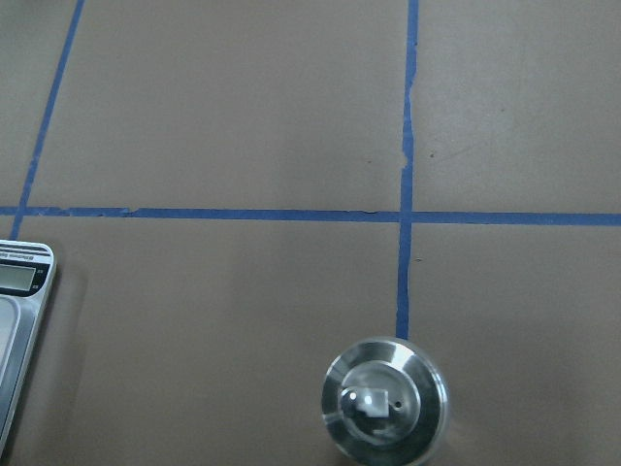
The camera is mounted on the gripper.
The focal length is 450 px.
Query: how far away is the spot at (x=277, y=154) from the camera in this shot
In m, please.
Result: Looks like 0.43 metres.
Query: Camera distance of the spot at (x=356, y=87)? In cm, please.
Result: The camera is 43 centimetres from the spot at (x=356, y=87).
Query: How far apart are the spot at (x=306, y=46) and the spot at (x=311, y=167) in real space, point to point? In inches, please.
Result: approx 5 inches
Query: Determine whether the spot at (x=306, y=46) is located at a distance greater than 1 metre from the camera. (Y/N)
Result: N
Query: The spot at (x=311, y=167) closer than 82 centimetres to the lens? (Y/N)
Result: Y
